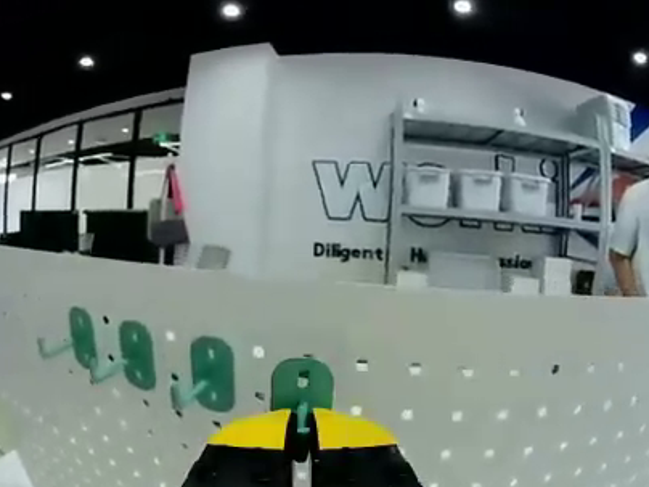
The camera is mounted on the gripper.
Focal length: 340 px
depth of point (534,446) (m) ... 0.14
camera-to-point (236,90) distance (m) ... 2.39
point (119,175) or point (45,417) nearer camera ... point (45,417)
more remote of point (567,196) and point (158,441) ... point (567,196)
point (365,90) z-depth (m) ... 2.50
